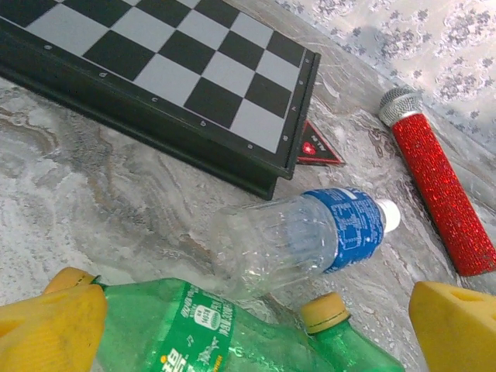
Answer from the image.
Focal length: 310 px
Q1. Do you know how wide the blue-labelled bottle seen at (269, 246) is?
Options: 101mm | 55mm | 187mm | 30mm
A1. 55mm

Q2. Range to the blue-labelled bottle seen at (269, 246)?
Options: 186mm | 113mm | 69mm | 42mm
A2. 186mm

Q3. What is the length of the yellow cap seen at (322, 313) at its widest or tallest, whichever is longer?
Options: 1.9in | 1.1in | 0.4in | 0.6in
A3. 1.1in

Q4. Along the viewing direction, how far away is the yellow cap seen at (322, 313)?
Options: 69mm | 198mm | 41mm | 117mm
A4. 198mm

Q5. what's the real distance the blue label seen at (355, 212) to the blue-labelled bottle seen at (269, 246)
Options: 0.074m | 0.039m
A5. 0.074m

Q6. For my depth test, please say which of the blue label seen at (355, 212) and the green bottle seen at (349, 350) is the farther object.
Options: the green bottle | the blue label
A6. the blue label

